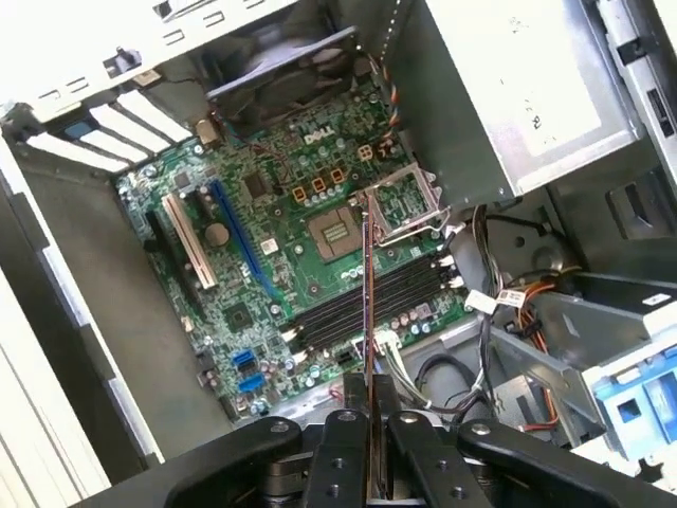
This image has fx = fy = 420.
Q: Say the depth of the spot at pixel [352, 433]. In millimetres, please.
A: 106
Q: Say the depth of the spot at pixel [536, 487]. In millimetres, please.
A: 91
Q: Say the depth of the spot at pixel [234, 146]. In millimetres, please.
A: 364
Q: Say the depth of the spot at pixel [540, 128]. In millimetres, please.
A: 228
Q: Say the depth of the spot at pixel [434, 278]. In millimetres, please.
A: 368
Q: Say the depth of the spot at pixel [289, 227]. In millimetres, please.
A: 369
